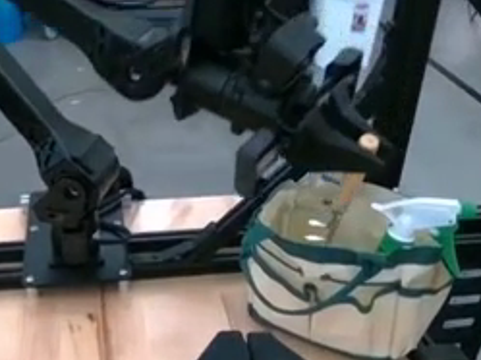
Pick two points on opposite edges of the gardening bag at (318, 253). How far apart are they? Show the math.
Real span ≈ 20.3 cm
Edge pixels: (249, 228), (445, 301)
Span in pixels = √((445 − 249)² + (301 − 228)²) = 209 px
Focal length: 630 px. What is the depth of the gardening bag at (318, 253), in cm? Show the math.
Depth = focal length × real span / span in pixels = 630 × 20.3 / 209 = 61.2 cm
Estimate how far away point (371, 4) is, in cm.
375.7
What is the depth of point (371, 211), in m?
0.654
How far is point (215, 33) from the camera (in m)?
0.555
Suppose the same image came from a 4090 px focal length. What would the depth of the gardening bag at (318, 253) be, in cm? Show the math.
Depth = focal length × real span / span in pixels = 4090 × 20.3 / 209 = 397.3 cm
